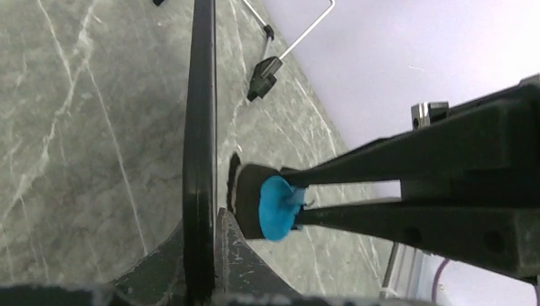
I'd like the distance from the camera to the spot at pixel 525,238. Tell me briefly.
The spot at pixel 525,238 has a depth from the camera of 12.9 centimeters.
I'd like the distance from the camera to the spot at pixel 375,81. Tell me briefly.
The spot at pixel 375,81 has a depth from the camera of 65.5 centimeters.
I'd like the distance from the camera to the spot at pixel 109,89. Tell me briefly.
The spot at pixel 109,89 has a depth from the camera of 32.1 centimeters.
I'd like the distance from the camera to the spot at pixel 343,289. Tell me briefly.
The spot at pixel 343,289 has a depth from the camera of 48.2 centimeters.
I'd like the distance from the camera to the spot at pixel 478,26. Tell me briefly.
The spot at pixel 478,26 has a depth from the camera of 57.7 centimeters.
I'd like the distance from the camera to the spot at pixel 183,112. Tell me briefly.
The spot at pixel 183,112 has a depth from the camera of 38.3 centimeters.
